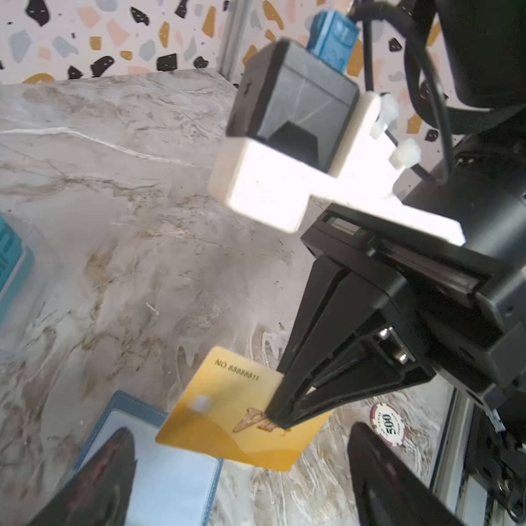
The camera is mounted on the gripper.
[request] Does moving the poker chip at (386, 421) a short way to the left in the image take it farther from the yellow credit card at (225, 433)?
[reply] No
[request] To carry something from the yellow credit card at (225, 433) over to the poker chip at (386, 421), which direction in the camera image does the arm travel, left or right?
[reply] Right
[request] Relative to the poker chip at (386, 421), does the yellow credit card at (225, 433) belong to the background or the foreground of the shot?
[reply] The foreground
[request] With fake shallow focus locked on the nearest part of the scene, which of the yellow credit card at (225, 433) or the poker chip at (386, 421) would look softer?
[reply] The poker chip
